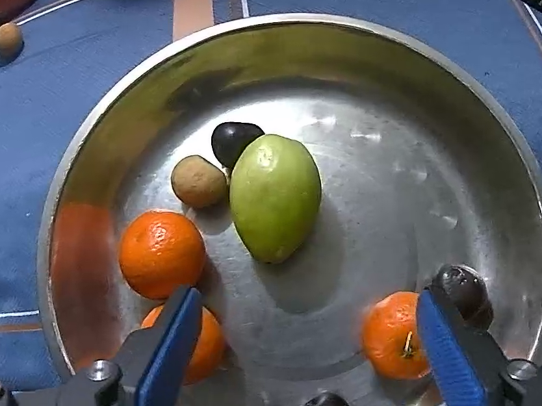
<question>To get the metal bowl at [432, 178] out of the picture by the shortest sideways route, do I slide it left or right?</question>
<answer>Right.</answer>
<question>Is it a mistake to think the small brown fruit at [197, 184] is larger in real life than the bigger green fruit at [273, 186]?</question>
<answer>Yes.</answer>
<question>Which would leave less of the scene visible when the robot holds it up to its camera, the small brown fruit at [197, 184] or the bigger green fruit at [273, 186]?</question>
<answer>The bigger green fruit.</answer>
